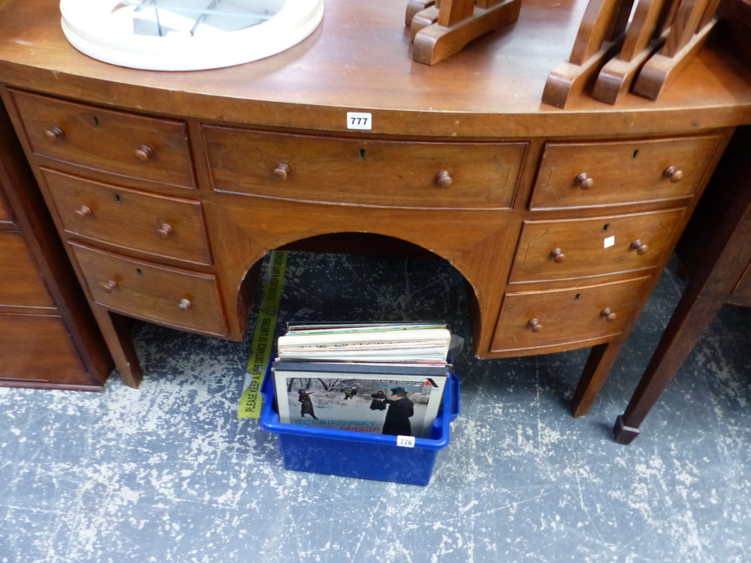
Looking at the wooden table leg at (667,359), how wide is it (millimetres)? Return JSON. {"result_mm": 54}
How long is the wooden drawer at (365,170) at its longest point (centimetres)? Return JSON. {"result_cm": 47.2}
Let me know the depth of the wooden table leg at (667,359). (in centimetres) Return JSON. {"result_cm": 150.4}
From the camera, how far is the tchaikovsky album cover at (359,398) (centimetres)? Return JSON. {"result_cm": 150.6}
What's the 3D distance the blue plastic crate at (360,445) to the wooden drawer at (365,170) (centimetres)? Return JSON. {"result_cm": 55.3}
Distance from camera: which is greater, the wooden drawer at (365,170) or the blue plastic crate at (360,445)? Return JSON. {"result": "blue plastic crate"}
